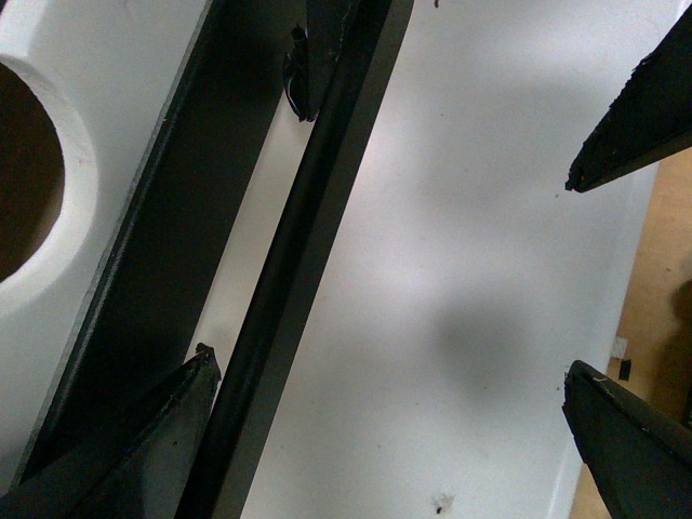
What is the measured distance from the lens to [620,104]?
0.331 feet

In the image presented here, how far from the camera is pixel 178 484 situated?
0.279 ft

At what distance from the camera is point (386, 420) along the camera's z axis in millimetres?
232

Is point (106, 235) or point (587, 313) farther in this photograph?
point (587, 313)

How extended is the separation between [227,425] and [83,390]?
32mm

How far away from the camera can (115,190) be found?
0.285 feet

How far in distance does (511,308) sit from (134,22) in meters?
0.203

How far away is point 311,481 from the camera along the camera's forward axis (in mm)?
238

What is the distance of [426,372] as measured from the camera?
231 mm

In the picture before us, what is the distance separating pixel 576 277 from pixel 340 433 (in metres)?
0.150

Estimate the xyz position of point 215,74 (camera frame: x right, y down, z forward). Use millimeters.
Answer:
(-31, -46, 102)

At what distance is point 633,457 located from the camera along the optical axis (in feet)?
0.257

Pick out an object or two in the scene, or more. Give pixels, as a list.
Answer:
- semicircular notch (27, 173)

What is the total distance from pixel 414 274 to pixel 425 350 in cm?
4.3

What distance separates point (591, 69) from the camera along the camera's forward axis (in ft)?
0.782

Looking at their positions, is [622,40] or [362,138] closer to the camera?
[362,138]

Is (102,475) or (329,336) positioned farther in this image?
(329,336)

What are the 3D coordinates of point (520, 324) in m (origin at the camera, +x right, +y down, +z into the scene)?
(0.090, 0.030, 0.221)
